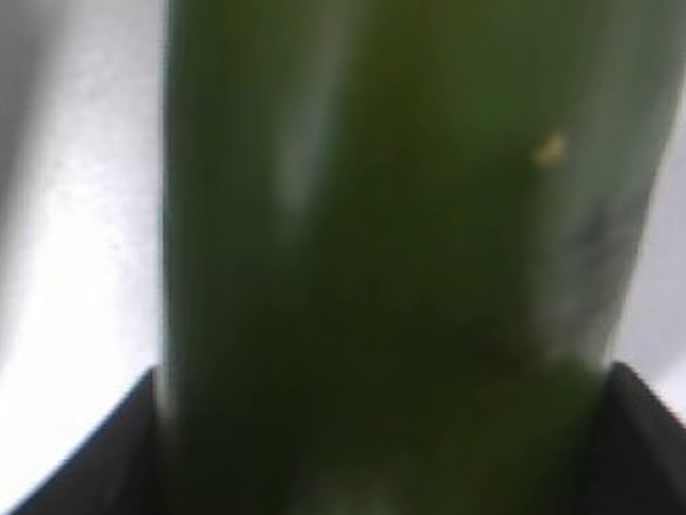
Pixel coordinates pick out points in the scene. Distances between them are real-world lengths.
How far is the spot at pixel 602,386 to the spot at pixel 573,394? Answer: 0.5 inches
So how far away from us is the spot at pixel 573,394 in this picture? Answer: 3.8 inches
how about the spot at pixel 58,211, is it farther than 7.2 inches from the camera
(Y/N) Answer: N
Roughly how far is the spot at pixel 682,161 from the spot at pixel 143,89 in the actual scene? Answer: 2.3 inches
